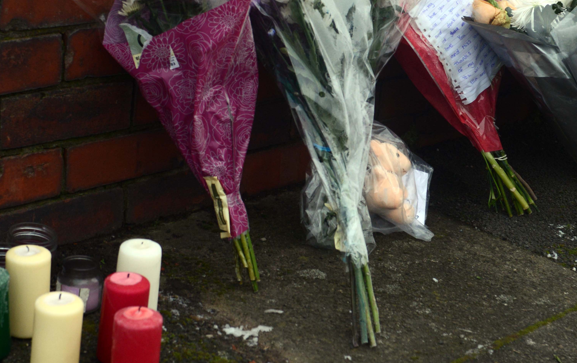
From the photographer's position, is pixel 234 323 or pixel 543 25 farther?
pixel 543 25

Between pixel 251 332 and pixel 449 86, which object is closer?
pixel 251 332

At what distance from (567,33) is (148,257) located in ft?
4.21

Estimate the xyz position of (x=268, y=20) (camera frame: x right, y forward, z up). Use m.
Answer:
(-0.04, 2.33, 0.35)

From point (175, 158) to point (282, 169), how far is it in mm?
355

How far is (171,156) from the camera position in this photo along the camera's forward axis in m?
2.67

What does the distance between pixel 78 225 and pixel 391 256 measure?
2.41 feet

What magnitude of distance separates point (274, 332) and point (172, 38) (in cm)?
63

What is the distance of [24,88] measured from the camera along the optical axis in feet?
7.73

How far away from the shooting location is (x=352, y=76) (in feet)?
7.85

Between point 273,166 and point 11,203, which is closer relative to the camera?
point 11,203

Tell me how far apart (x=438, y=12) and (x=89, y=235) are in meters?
1.04

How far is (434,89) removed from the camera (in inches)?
114

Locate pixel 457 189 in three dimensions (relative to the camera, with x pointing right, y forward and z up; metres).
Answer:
(0.48, 3.07, -0.02)

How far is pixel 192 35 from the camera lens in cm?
221

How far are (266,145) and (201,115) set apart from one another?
0.57 metres

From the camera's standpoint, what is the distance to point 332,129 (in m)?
2.40

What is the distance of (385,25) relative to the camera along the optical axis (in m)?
2.50

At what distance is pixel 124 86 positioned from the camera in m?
2.52

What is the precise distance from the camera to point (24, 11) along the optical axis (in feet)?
7.53

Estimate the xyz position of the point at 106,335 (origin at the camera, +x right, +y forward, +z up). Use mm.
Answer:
(-334, 2049, -281)
